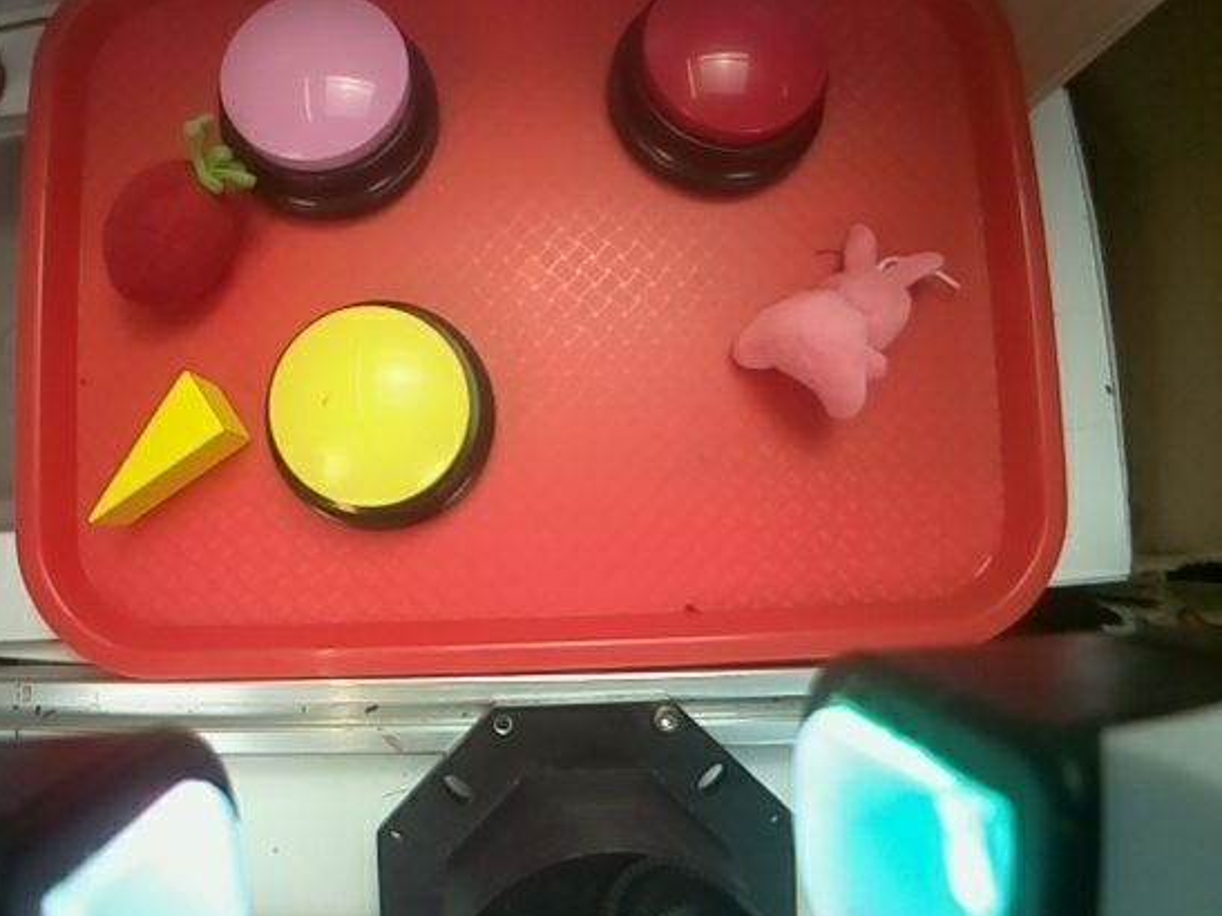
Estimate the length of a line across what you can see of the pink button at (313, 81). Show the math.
Real span ≈ 7.2 cm
Edges: (220, 81), (412, 81)
Span in pixels = 412 - 220 = 192 px
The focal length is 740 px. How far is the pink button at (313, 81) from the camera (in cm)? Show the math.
Distance from the camera = focal length × real span / span in pixels = 740 × 7.2 / 192 = 27.8 cm
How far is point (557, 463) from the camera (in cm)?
29.0
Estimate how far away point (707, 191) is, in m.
0.29
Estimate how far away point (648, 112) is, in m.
0.28
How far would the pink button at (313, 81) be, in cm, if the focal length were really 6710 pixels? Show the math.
Distance from the camera = focal length × real span / span in pixels = 6710 × 7.2 / 192 = 251.6 cm
